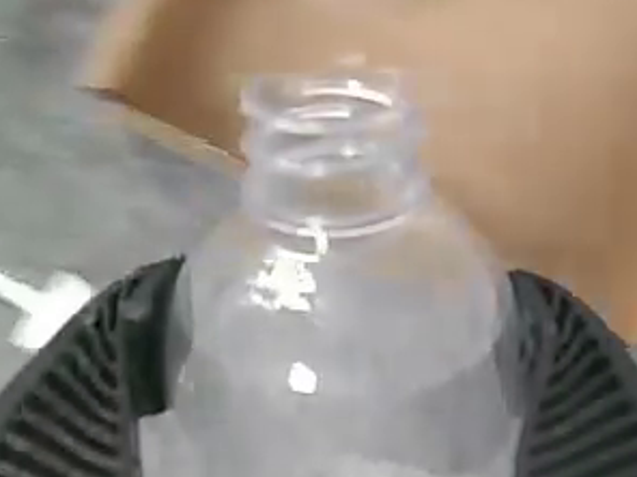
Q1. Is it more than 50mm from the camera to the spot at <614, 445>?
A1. Yes

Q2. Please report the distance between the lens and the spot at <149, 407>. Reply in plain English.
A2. I'd estimate 112mm.

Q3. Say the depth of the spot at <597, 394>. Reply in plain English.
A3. Looks like 107mm.

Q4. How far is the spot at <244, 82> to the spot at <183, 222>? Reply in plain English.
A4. It's about 46mm.

